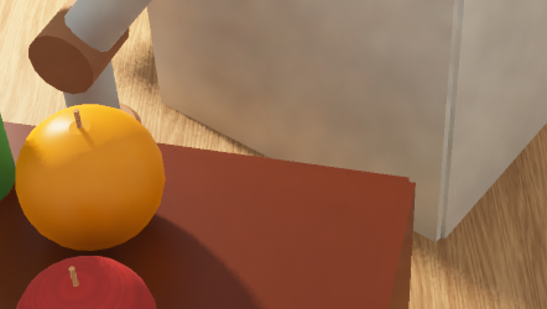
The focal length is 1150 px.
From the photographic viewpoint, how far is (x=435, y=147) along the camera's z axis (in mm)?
785

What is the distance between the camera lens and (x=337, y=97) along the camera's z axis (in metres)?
0.819

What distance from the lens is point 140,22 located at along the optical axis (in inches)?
41.60

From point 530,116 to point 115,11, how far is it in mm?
335

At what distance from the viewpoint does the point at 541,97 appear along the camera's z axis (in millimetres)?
895

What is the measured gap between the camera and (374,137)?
0.820 meters

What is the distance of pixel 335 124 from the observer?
0.839 m

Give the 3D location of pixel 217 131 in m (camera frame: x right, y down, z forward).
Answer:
(-0.046, -0.019, 0.944)

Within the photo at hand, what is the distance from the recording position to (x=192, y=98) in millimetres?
940

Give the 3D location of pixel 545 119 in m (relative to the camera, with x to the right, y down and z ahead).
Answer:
(0.219, -0.029, 0.926)

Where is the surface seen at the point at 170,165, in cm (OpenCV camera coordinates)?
(-5.5, 0.6, 60.7)

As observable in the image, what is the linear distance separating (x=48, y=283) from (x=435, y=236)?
16.61 inches

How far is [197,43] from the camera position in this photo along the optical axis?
0.890 metres

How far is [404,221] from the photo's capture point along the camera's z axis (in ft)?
1.867
